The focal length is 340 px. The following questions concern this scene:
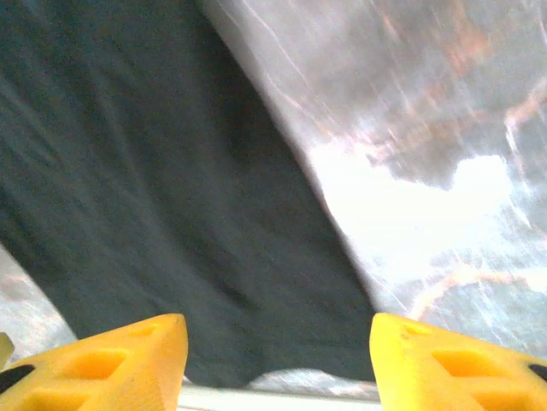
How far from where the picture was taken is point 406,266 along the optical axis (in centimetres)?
14.4

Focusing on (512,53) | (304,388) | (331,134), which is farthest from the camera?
(304,388)

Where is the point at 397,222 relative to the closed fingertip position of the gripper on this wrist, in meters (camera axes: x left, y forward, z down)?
(-0.048, 0.042, -0.027)

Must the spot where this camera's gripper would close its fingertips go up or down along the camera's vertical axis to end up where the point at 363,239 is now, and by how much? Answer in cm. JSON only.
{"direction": "up", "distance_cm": 1.9}

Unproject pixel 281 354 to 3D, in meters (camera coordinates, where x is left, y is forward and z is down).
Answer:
(-0.003, 0.201, 0.092)

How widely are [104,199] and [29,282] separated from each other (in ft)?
0.471

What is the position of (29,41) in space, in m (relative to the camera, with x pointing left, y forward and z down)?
(0.115, 0.153, -0.075)

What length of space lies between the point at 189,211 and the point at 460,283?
129 mm

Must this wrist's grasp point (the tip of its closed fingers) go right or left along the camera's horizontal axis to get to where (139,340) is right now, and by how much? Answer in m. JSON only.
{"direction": "left", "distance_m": 0.031}

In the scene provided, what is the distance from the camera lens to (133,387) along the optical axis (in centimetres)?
6.2

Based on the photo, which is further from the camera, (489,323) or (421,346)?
(489,323)

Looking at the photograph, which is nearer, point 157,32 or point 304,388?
point 157,32

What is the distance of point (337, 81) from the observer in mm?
118

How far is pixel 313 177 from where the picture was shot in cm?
13.9

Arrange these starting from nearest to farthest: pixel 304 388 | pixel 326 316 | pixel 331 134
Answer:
pixel 331 134 < pixel 326 316 < pixel 304 388

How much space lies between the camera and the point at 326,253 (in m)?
0.153

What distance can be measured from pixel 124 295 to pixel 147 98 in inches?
5.66

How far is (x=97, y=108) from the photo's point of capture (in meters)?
0.158

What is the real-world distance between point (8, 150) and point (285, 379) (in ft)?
0.718

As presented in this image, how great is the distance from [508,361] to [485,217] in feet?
0.234

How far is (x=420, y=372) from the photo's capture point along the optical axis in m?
0.063

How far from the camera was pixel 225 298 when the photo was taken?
0.193 meters

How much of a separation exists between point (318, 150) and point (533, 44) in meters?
0.073

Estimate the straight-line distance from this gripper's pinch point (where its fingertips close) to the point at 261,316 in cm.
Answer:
10.1

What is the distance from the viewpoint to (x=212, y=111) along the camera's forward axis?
138mm

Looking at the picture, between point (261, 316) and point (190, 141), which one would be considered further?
point (261, 316)

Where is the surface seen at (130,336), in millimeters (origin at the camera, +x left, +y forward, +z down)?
(33, 75, 30)
